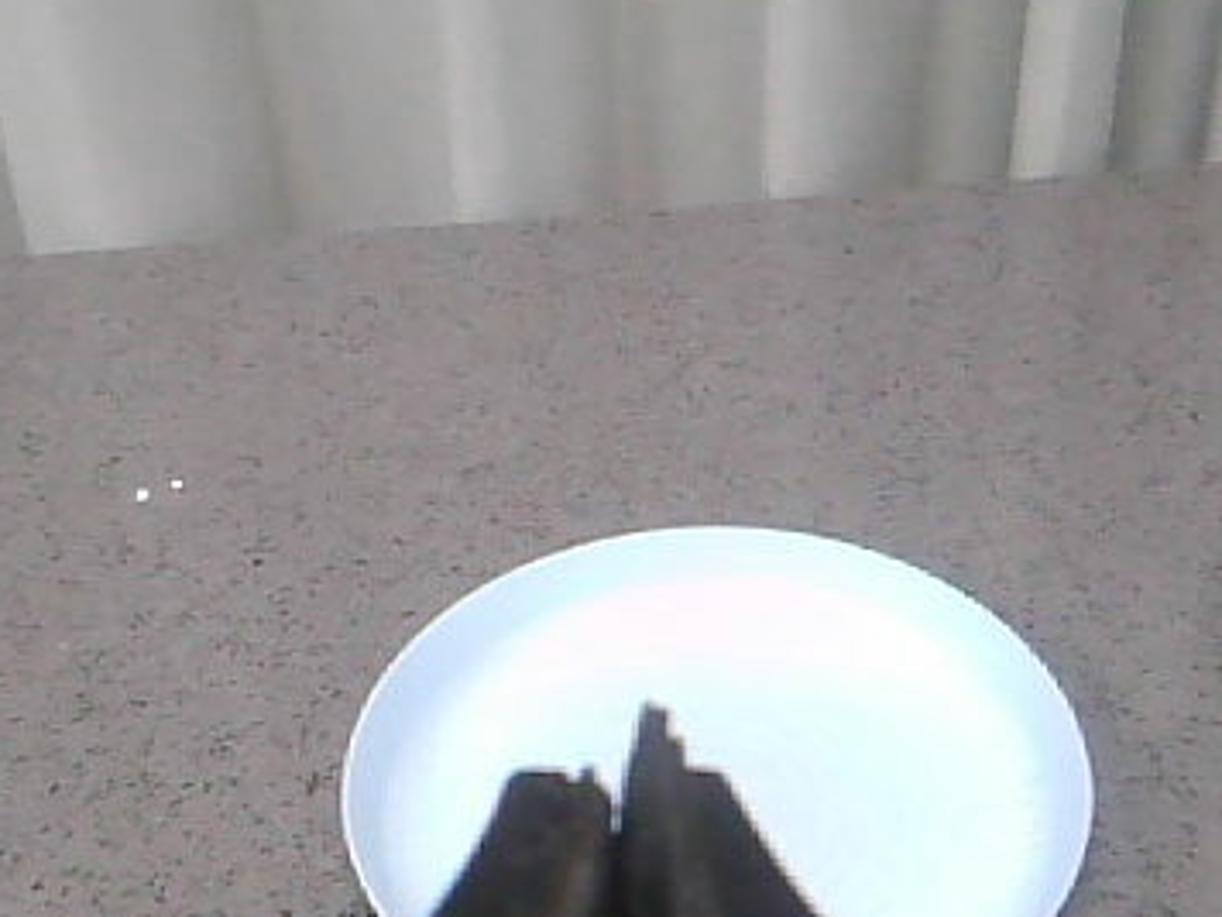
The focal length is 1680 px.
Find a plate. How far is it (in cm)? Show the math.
Position in the image: (901, 746)
Endpoints: (370, 697), (1088, 816)
Size in the image = sqrt((1088 - 370)^2 + (816 - 697)^2) = 728 px
Physical size ≈ 18.6 cm
Depth = focal length * physical size / size in the image = 1680 * 18.6 / 728 = 42.9 cm
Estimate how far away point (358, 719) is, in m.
0.47
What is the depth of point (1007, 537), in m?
0.52
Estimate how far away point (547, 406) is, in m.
0.60
